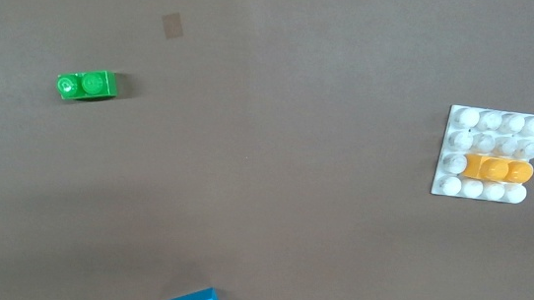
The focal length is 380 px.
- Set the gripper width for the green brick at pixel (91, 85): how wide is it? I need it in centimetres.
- roughly 3.3 cm
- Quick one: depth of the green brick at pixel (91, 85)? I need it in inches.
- roughly 18.8 in
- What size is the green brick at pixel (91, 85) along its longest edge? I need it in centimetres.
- roughly 7.2 cm
